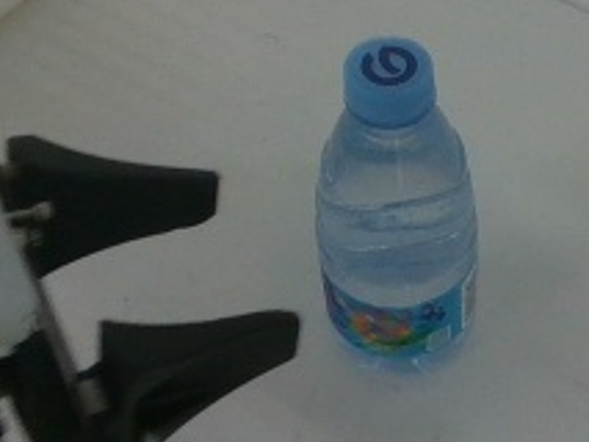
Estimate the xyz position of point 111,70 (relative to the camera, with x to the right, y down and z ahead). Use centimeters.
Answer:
(-9.4, -7.9, 68.4)

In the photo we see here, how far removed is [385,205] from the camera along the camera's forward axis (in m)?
0.466

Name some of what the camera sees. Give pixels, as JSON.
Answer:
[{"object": "water bottle", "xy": [396, 241]}]

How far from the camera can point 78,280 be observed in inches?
23.68

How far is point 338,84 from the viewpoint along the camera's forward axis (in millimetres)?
666

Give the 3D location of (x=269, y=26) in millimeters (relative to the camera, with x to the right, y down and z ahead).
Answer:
(-13, -107, 695)

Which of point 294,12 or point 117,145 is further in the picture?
point 294,12

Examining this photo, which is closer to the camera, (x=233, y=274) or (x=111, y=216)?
(x=111, y=216)

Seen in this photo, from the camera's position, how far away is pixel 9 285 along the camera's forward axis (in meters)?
0.368

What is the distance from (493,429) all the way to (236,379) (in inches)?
6.01

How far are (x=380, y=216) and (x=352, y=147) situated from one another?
0.098 ft

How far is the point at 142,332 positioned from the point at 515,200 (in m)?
0.259

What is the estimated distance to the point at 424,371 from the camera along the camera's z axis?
0.554m

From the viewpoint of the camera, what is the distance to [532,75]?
2.163ft

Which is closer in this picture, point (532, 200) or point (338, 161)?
point (338, 161)

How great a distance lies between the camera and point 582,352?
55.4 centimetres

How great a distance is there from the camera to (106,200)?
0.478 metres

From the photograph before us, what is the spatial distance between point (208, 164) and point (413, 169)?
201 millimetres
